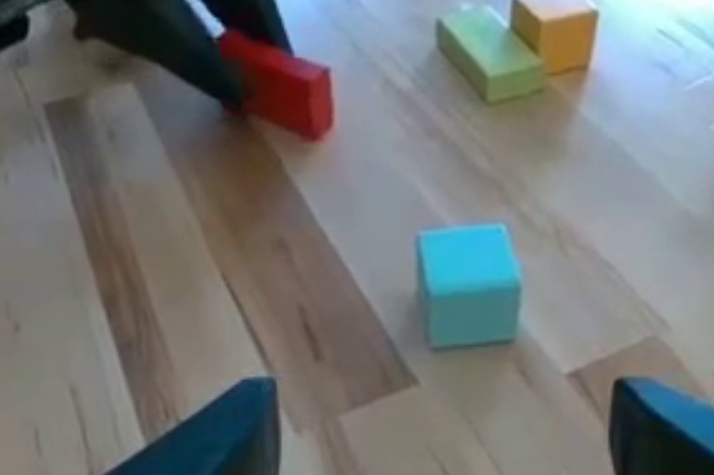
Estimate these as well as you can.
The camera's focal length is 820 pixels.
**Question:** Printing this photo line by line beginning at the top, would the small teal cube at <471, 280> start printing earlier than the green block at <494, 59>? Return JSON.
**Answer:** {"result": "no"}

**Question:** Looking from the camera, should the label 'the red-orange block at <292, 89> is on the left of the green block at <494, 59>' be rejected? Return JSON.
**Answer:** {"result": "no"}

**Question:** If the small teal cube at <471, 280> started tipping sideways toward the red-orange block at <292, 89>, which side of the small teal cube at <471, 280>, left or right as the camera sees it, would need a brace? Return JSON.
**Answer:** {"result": "left"}

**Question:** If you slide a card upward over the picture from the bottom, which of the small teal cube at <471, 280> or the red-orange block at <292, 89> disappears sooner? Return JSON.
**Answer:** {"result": "the small teal cube"}

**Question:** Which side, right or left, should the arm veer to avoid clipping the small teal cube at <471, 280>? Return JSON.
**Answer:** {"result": "left"}

